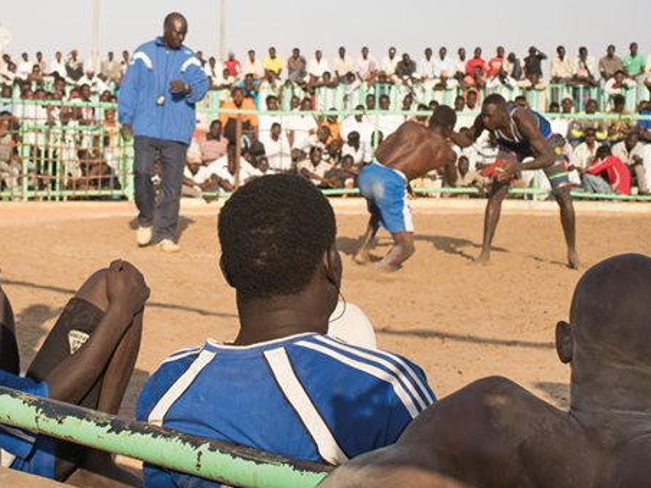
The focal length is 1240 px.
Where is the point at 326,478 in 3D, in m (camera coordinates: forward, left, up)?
(2.10, 0.00, -0.38)

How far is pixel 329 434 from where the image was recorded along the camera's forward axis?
97.8 inches

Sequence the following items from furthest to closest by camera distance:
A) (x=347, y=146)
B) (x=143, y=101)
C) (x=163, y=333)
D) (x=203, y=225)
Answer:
(x=347, y=146) → (x=203, y=225) → (x=143, y=101) → (x=163, y=333)

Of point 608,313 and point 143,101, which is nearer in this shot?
point 608,313

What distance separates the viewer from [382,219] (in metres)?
11.1

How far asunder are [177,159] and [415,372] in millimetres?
9238

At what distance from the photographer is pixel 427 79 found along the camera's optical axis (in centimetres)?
2586

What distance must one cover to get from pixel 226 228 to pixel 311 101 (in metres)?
20.1

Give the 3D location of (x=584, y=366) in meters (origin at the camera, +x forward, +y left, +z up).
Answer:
(2.16, -0.42, -0.20)

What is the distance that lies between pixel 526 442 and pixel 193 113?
9.79 meters

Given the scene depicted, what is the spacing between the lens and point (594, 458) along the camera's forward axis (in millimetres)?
2091

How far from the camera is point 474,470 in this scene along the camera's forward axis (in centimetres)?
208

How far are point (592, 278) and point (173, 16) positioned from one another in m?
9.93

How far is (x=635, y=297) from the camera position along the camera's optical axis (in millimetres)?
2139

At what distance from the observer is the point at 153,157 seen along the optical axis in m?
12.0

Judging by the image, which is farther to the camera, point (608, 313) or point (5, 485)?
point (5, 485)

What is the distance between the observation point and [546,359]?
22.3 feet

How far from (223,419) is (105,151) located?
17702 mm

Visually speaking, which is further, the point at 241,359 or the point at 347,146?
the point at 347,146

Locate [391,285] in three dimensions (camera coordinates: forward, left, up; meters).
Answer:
(10.01, -0.50, -0.32)

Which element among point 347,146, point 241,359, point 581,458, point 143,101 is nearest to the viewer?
point 581,458

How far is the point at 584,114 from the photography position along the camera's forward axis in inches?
841

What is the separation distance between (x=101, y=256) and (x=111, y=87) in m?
14.3
